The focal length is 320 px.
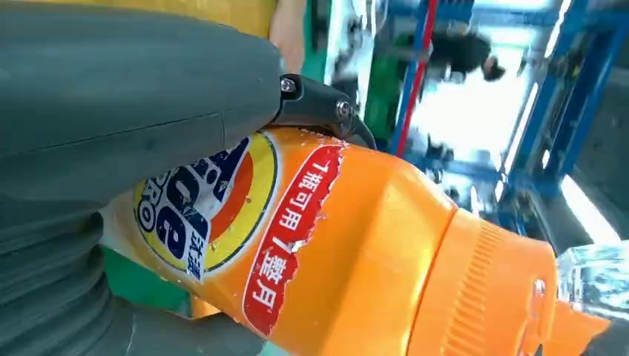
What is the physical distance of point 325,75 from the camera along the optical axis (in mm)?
833

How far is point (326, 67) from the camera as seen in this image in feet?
2.722

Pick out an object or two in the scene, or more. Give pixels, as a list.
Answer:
- orange bottle (348, 245)
